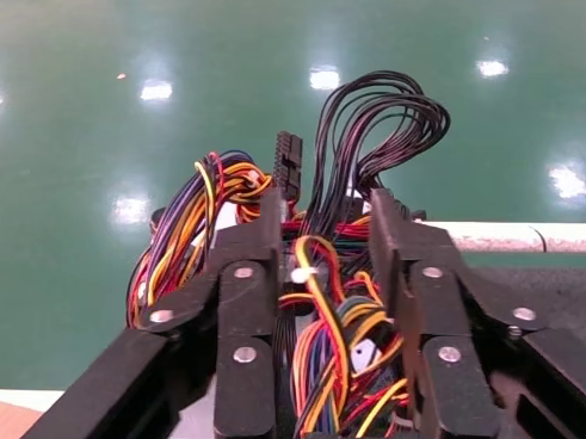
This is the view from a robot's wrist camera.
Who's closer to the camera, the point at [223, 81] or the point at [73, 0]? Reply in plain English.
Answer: The point at [223, 81] is nearer the lens.
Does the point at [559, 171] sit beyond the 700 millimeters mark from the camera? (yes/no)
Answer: no
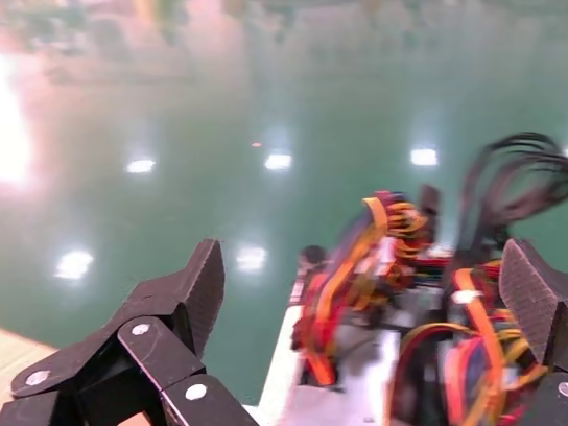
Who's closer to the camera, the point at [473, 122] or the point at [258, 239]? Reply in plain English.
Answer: The point at [258, 239] is nearer the lens.
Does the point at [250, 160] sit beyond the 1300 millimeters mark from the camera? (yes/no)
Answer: no
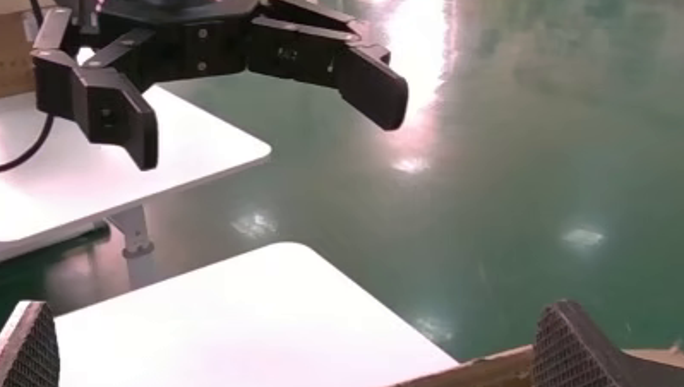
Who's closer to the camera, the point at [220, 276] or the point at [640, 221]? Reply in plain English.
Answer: The point at [220, 276] is nearer the lens.
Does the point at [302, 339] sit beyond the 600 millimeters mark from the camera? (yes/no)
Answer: yes
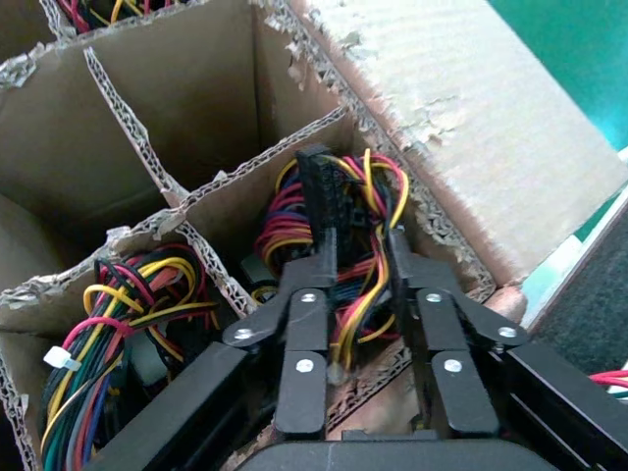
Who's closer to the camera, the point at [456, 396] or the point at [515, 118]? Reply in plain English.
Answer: The point at [456, 396] is nearer the lens.
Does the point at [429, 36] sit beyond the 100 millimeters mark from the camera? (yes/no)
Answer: yes
